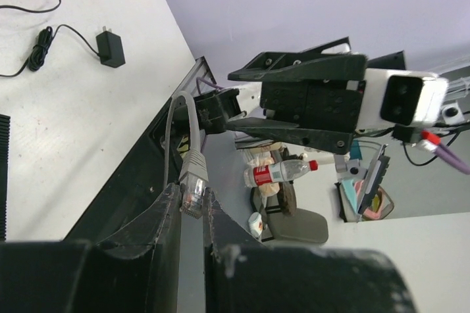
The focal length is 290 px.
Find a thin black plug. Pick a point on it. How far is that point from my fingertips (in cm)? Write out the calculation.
Where the fingertips would meet: at (192, 191), depth ≈ 14.9 cm
Thin black plug: at (110, 45), depth ≈ 45.9 cm
Ahead = object depth - fingertip depth = 45.9 - 14.9 = 31.0 cm
Right of the fingertips ≈ -14.4 cm
Down from the fingertips ≈ -20.1 cm
Straight-line distance = √(ahead² + right² + down²) = √(31.0² + (-14.4)² + (-20.1)²) = 39.7 cm
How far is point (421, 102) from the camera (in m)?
0.23
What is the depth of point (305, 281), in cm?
3.1
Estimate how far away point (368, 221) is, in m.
2.58
